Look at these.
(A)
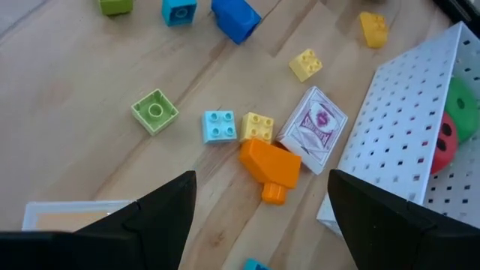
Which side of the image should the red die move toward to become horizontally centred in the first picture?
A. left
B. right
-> A. left
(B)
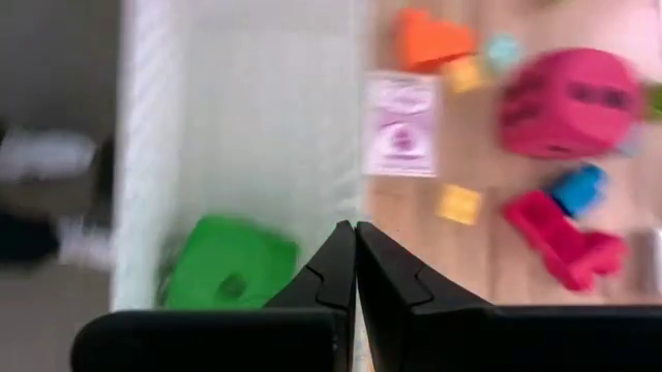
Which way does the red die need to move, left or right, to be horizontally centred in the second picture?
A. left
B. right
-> A. left
